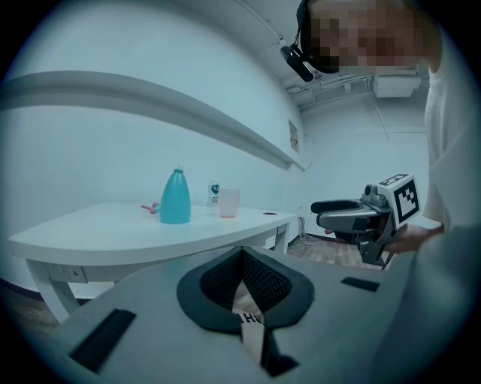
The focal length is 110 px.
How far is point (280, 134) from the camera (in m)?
1.443
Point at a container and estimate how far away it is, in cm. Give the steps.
Position in the image: (175, 197)
Edges: (162, 194), (189, 194)
Size in the image = 189 - 162 = 27 px
Real size ≈ 6.7 cm
Distance = focal length * real size / size in the image = 110 * 6.7 / 27 = 27.3 cm
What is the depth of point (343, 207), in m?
0.197
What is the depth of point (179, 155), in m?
0.724
